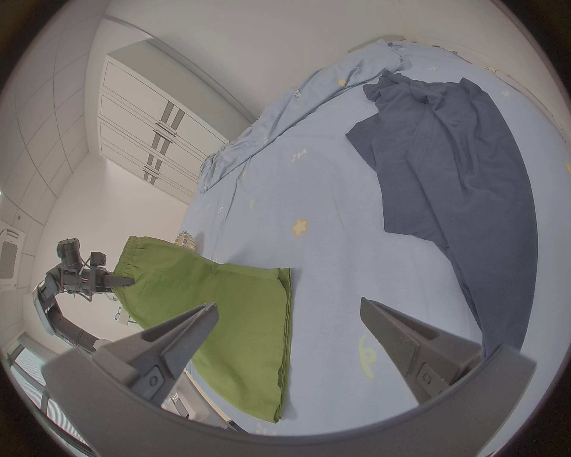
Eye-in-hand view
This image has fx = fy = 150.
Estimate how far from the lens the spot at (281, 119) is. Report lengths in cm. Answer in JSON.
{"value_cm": 56.1}
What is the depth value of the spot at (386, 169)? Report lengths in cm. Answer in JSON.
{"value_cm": 21.4}
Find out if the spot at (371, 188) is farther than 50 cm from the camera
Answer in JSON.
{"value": false}
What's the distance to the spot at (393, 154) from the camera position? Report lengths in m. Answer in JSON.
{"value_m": 0.210}
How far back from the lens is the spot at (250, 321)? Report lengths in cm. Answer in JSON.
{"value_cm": 25.6}
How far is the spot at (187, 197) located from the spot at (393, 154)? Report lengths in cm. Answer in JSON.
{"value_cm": 255.0}
